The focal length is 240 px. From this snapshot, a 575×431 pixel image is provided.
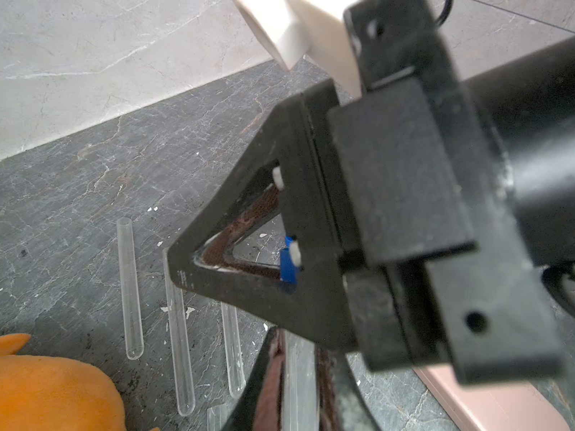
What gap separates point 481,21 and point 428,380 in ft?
2.04

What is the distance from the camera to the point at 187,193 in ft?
1.14

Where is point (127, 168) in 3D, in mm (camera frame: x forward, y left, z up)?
(367, 234, 65)

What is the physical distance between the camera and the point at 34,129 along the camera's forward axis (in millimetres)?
381

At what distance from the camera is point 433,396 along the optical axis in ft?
0.74

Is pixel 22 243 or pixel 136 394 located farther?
pixel 22 243

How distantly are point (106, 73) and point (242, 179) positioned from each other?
0.47 m

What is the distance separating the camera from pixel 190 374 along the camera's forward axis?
0.23 meters

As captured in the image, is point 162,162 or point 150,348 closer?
point 150,348

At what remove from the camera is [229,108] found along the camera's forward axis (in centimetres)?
46.3

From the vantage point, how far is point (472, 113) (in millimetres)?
47

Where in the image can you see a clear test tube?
(299, 395)

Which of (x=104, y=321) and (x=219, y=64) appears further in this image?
(x=219, y=64)

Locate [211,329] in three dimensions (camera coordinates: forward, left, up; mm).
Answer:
(255, 76, -107)

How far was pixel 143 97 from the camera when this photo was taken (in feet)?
1.50

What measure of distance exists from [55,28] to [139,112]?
0.437 feet

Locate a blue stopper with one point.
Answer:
(288, 267)

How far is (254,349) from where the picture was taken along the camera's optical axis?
0.805 ft

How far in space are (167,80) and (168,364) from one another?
1.500ft
